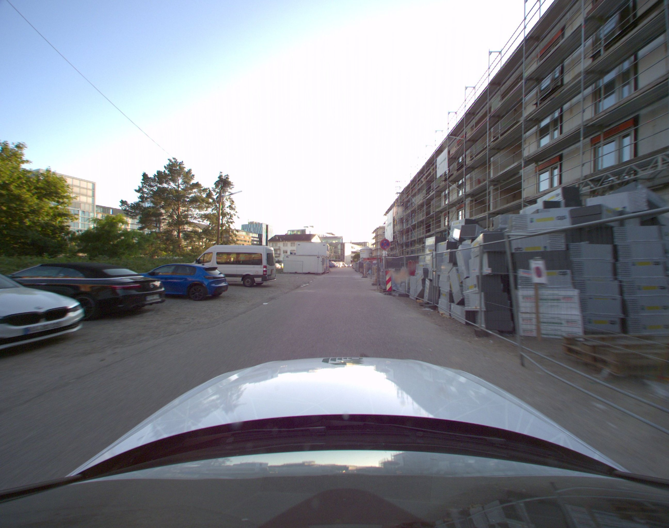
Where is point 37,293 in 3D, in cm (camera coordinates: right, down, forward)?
(-610, 61, 506)

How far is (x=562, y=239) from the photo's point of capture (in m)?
5.28

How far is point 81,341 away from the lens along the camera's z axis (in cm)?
495

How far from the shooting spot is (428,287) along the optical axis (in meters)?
9.40

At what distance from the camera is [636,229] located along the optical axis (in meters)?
5.69

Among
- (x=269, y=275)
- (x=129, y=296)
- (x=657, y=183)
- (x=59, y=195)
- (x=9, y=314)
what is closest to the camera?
(x=9, y=314)

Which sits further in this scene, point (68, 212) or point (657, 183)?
point (68, 212)

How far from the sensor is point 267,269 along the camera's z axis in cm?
1574

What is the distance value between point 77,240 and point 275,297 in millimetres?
20387

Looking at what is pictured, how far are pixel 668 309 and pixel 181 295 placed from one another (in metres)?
14.6

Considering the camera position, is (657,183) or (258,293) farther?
(258,293)

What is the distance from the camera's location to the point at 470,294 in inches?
240

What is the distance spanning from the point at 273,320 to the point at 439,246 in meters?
7.24

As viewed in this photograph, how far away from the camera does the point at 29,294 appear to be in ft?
15.8

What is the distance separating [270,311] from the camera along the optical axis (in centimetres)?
841

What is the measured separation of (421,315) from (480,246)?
2914 millimetres

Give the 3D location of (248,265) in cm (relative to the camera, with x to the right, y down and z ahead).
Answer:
(-565, 21, 1564)

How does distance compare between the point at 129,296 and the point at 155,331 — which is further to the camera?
the point at 129,296

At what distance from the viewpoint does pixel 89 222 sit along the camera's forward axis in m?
20.1

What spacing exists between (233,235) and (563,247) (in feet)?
174

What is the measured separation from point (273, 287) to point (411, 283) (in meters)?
9.12

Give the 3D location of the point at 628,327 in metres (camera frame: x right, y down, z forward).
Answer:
(6.31, 1.40, 5.46)

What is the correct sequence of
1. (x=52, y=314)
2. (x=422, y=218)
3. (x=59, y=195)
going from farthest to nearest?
(x=422, y=218) > (x=59, y=195) > (x=52, y=314)
